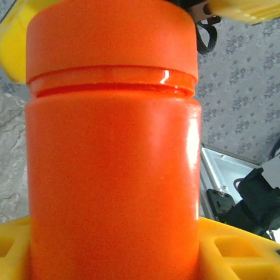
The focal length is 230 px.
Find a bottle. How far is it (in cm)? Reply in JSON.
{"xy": [111, 163], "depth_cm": 4.9}
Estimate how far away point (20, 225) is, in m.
0.07
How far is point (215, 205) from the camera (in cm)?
51.4
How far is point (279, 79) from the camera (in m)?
0.62
